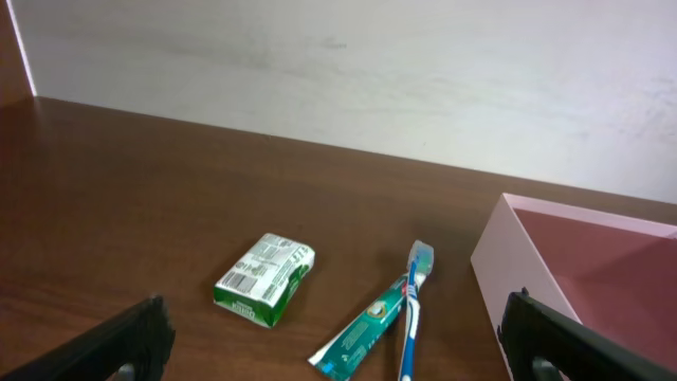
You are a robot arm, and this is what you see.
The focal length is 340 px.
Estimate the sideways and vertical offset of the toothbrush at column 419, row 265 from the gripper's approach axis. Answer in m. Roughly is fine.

0.08 m right; 0.14 m down

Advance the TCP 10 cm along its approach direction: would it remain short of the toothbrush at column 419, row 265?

yes

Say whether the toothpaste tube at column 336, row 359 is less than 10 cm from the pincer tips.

no

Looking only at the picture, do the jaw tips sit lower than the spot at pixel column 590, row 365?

no

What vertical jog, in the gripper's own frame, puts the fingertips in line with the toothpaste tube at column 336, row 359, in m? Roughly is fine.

0.15 m down

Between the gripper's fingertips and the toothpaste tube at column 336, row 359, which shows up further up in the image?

the gripper's fingertips

